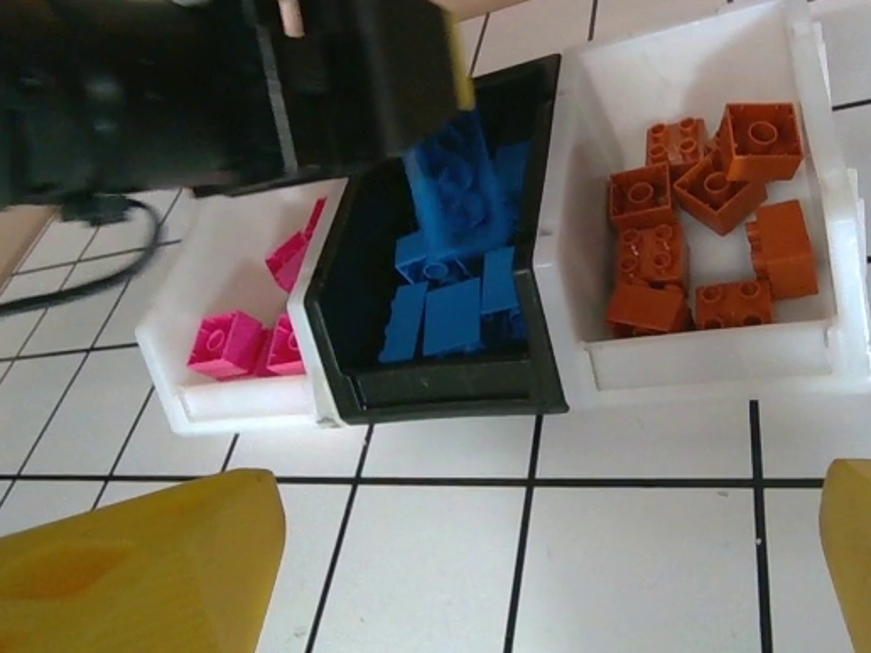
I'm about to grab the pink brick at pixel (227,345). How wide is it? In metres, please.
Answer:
0.035 meters
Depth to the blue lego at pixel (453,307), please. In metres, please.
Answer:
0.336 meters
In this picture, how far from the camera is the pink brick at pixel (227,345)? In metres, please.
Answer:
0.369 meters
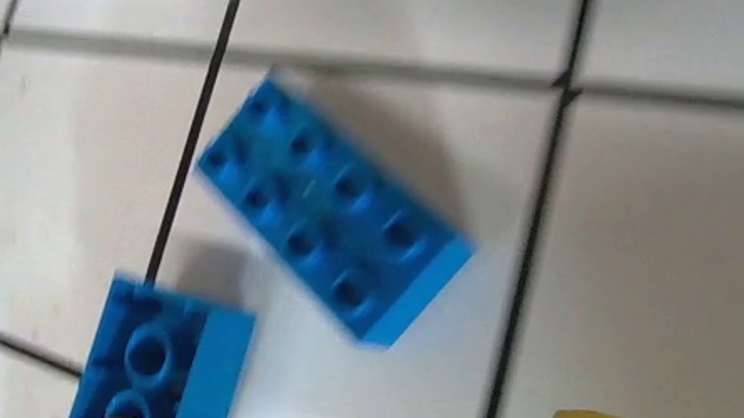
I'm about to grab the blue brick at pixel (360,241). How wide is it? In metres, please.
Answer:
0.029 meters
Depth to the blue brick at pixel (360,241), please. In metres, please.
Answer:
0.141 meters
